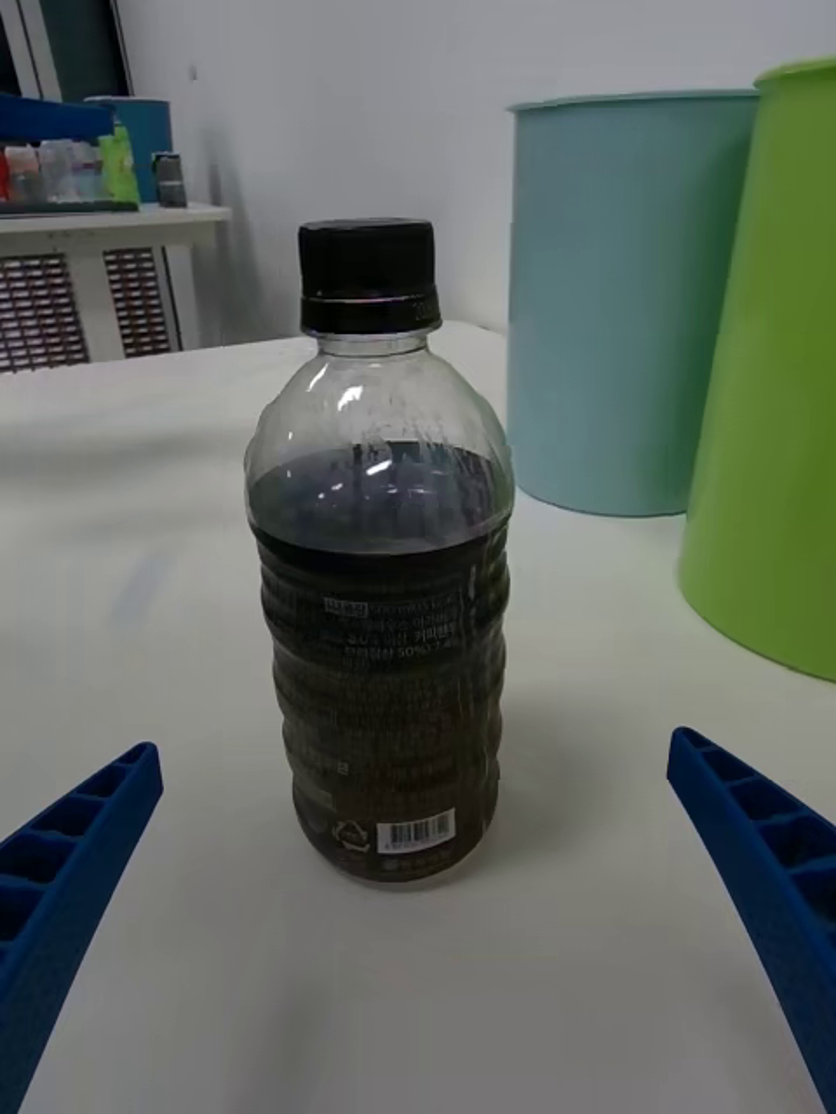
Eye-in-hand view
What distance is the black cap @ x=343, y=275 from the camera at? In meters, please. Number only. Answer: 0.140
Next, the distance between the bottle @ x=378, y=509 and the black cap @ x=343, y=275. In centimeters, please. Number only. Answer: 4.9
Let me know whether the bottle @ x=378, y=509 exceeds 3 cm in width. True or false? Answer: true
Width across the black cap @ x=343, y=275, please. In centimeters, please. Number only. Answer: 2.8
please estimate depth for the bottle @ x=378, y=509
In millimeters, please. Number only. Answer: 149
